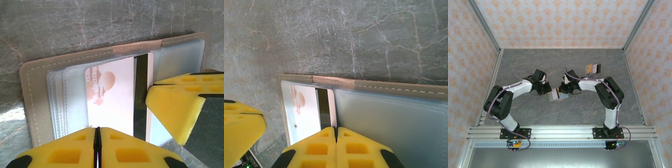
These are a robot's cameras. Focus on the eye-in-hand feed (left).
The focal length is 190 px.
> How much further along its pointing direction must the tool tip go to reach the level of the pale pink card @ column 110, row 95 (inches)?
1.5 inches more.
